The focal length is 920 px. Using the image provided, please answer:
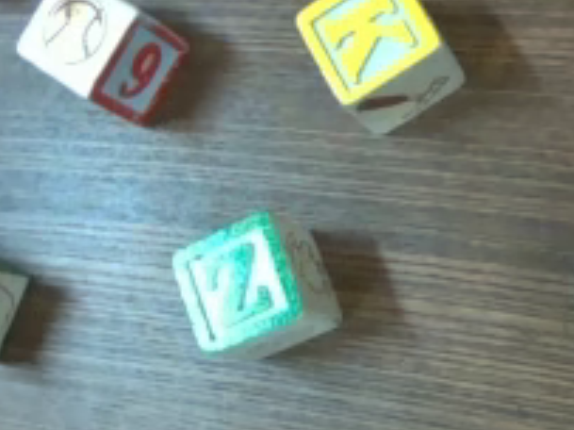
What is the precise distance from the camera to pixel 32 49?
0.901 ft

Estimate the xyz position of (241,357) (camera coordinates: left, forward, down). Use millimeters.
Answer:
(12, 253, 39)

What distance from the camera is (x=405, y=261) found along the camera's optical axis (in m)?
0.250

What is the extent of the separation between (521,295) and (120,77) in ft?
0.421

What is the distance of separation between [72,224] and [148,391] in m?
0.059

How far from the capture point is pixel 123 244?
0.287 metres

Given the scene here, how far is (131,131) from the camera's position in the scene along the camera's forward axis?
292mm

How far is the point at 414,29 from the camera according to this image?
0.228 metres

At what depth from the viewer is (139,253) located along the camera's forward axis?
28.4 centimetres

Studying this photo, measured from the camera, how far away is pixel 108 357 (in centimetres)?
28.2

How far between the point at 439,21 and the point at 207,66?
72mm

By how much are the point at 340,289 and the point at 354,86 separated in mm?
58

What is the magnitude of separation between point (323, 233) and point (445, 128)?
0.148 ft

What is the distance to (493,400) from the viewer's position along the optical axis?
0.235 metres

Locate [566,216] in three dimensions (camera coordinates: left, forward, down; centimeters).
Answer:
(-7.4, 23.5, 0.0)

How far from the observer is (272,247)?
23.4cm

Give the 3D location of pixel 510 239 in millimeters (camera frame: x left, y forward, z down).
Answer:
(-60, 240, 6)
